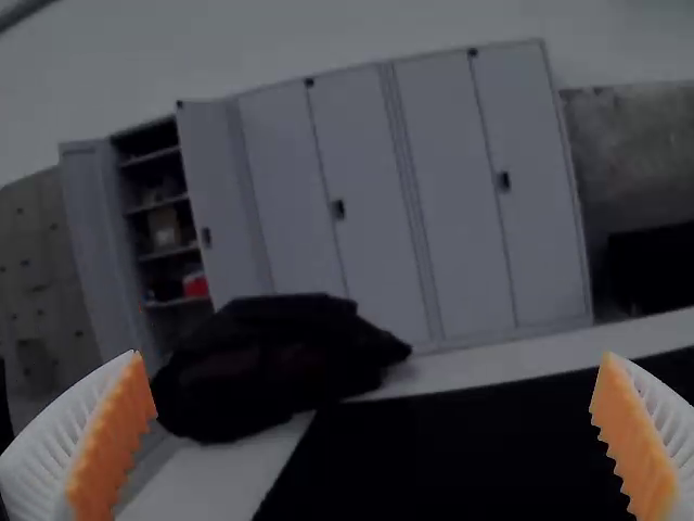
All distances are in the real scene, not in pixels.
Q1. Can you estimate how far pixel (15, 195) is from pixel (25, 132)? Answer in a sentence.
A1. Measured in 3D, the distance from pixel (25, 132) to pixel (15, 195) is 0.50m.

Q2. From where this photo was taken, how far away is pixel (394, 104)? Answer in a sentence.
A2. In camera coordinates, pixel (394, 104) has a depth of 3.42m.

Q3. How far does the camera sit from pixel (25, 132)? Answer in a sentence.
A3. From the viewpoint of this photo, pixel (25, 132) is 3.63m away.

Q4. What is the distance between pixel (665, 157) and pixel (394, 104), measured point to point? Answer in a sentence.
A4. In the real scene, pixel (665, 157) and pixel (394, 104) are separated by 1.96m, point to point.

